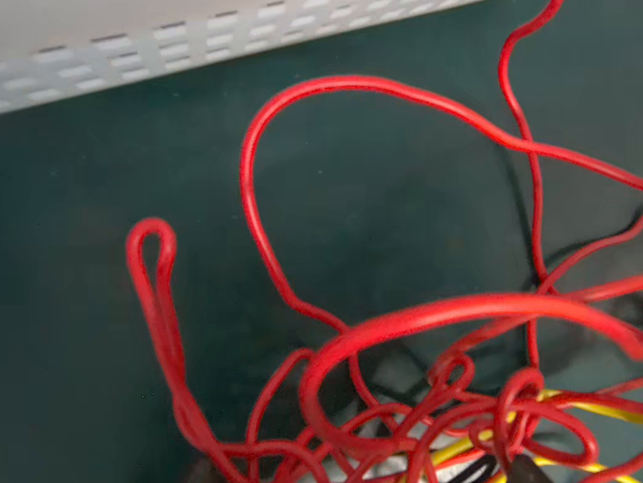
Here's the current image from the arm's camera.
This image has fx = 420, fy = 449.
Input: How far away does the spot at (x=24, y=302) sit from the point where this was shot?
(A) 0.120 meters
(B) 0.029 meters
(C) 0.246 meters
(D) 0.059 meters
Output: A
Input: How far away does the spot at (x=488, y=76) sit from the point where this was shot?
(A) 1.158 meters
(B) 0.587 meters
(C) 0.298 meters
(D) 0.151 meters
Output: D
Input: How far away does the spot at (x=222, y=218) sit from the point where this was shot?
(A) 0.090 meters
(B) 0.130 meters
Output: B
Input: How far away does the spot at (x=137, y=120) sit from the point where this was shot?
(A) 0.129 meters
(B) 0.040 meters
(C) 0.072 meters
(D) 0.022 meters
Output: A
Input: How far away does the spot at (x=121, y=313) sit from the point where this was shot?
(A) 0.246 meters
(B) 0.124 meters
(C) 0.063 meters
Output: B
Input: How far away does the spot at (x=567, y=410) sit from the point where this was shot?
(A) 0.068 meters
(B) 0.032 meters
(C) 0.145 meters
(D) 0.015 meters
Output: C
